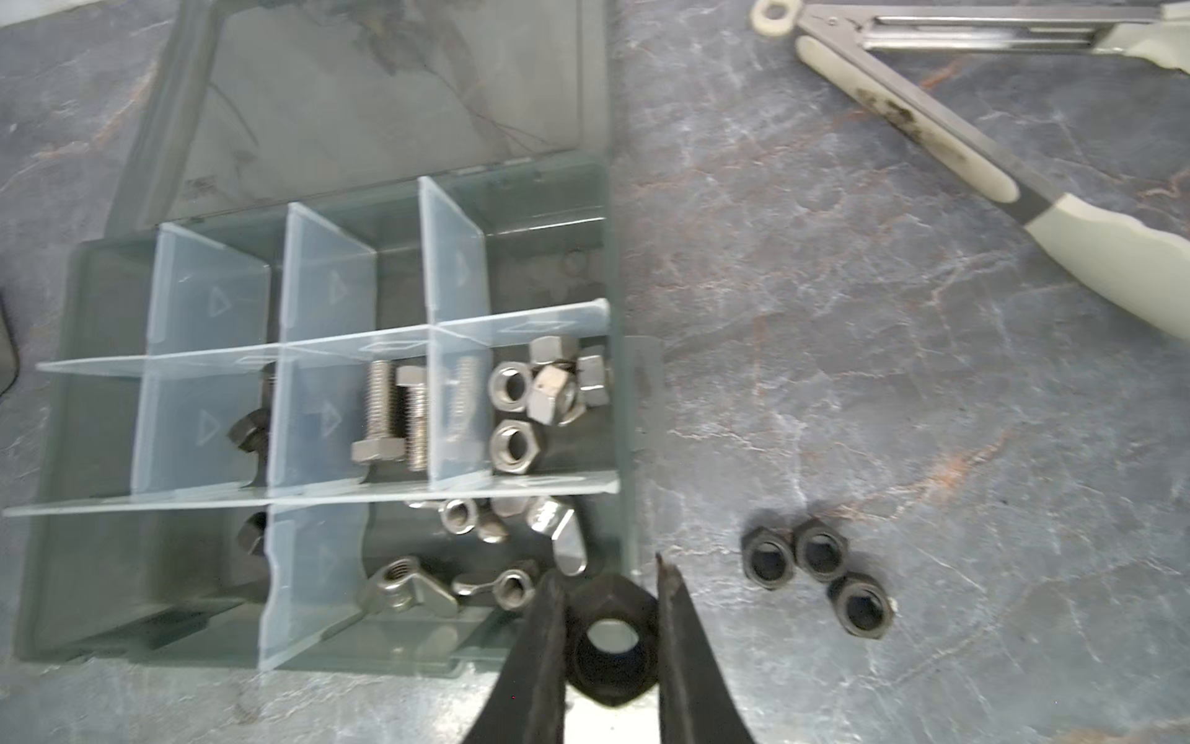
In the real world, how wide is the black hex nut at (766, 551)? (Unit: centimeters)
2.1
